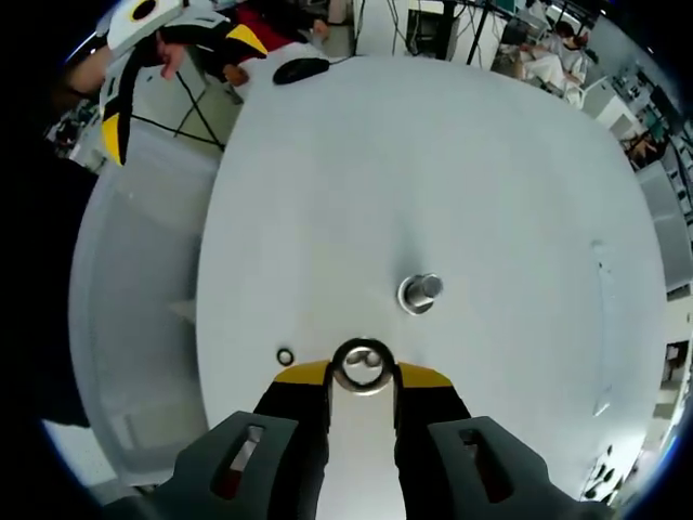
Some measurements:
What's the depth of the spot at (x=292, y=143) in this frame (m)? Number only.
=> 0.273
How far from the camera would you say the spot at (x=457, y=280) is (m)? Number only.
=> 0.219
The spot at (x=262, y=106) — depth (m)? Number only.
=> 0.304
Compute the norm of the vector from the spot at (x=457, y=280) to the spot at (x=285, y=148). (in m) Number only.
=> 0.267
Give an estimate of the distance between the spot at (x=292, y=143) and the spot at (x=499, y=390). (in m) Number only.
=> 0.396
distance from camera to the spot at (x=510, y=163) (m)? Number only.
=> 0.254
Are the camera and the spot at (x=285, y=148) separated by more than 0.4 metres? Return a boolean.
=> False
